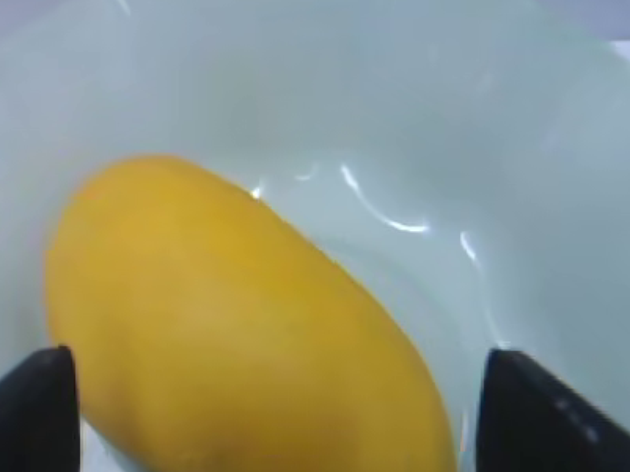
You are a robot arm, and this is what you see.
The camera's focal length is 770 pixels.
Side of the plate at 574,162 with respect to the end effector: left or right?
Right.
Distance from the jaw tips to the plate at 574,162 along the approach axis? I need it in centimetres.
11.6 centimetres.
